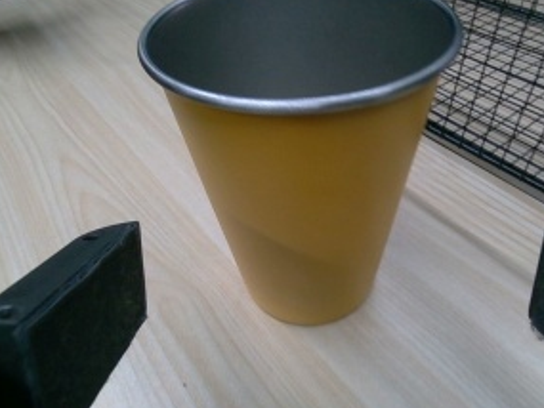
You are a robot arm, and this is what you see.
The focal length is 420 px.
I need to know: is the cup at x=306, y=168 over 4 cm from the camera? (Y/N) Y
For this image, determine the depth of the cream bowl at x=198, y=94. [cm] No cream bowl in view
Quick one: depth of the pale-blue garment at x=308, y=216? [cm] Not found
